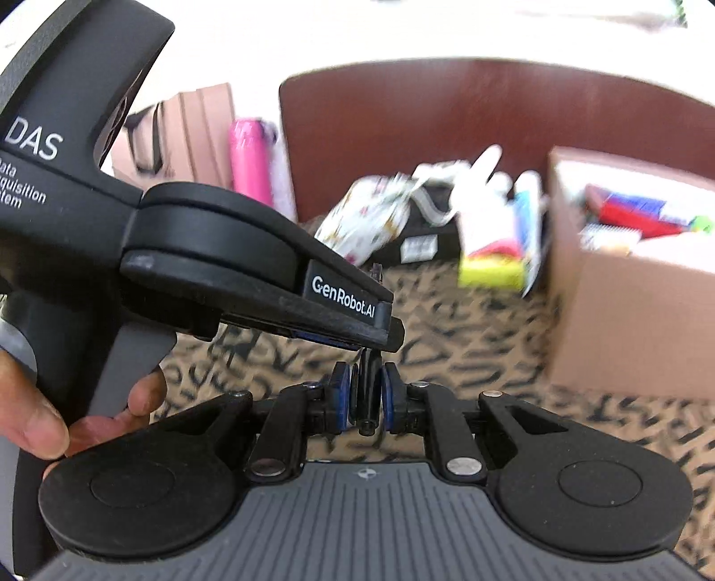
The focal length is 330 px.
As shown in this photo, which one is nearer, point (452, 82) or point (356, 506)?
point (356, 506)

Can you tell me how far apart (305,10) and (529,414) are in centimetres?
56.9

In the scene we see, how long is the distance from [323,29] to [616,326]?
0.521 m

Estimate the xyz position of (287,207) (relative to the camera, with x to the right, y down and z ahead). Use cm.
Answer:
(-14.2, -15.0, 57.3)

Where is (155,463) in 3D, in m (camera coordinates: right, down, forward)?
(-0.042, 0.034, 0.050)

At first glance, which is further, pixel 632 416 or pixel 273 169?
pixel 273 169

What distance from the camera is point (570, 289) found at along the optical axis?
0.184 metres

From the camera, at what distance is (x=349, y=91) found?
1.365 feet

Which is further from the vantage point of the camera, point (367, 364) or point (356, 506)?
point (367, 364)

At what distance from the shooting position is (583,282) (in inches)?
6.39

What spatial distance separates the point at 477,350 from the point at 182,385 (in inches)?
9.79

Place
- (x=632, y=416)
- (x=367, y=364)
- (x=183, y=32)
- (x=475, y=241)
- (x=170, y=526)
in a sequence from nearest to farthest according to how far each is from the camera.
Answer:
(x=170, y=526) < (x=367, y=364) < (x=632, y=416) < (x=475, y=241) < (x=183, y=32)

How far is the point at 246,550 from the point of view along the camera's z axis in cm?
3.5

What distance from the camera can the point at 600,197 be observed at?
260 millimetres

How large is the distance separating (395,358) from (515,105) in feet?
1.098

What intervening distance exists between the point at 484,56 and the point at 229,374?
0.449 m

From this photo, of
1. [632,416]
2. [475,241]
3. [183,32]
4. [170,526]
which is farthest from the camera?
[183,32]

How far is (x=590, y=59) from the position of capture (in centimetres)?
27.9

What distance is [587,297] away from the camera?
0.166 m

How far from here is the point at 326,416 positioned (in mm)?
89

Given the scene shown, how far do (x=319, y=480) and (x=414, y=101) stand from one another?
1.467 feet

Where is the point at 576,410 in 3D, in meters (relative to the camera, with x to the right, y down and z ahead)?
(0.147, 0.084, 0.191)

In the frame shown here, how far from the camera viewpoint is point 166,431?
6.2 centimetres
